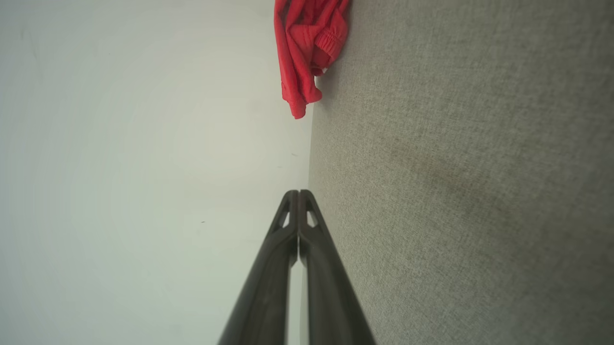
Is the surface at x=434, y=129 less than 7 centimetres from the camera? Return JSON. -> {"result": false}
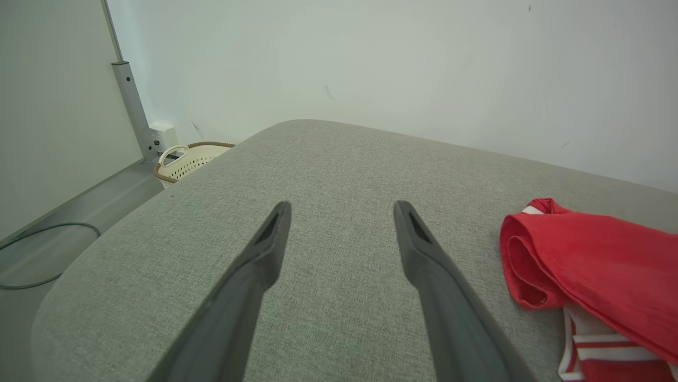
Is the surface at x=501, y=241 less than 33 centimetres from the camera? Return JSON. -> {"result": true}
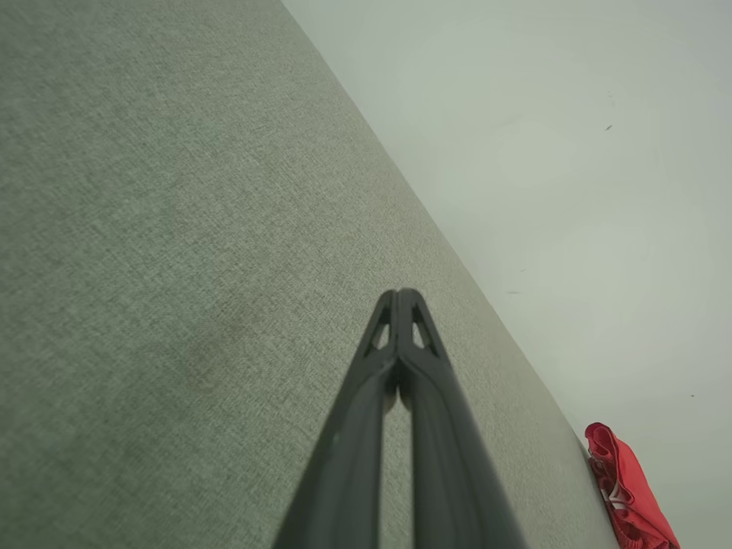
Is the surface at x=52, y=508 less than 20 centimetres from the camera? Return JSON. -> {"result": true}
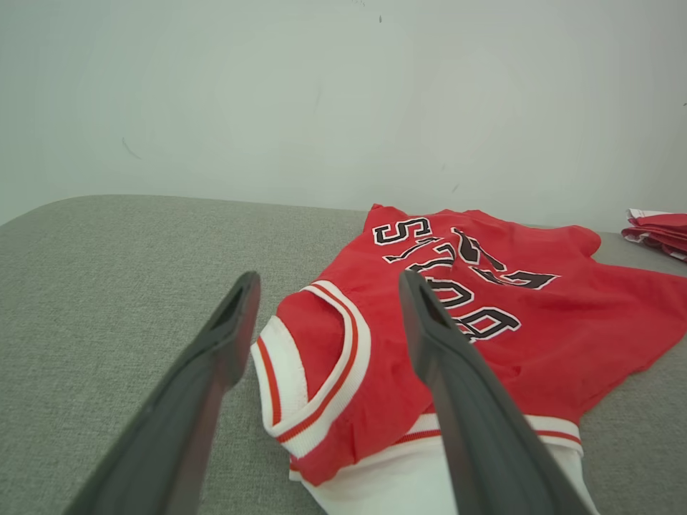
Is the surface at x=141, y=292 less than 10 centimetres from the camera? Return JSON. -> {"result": false}
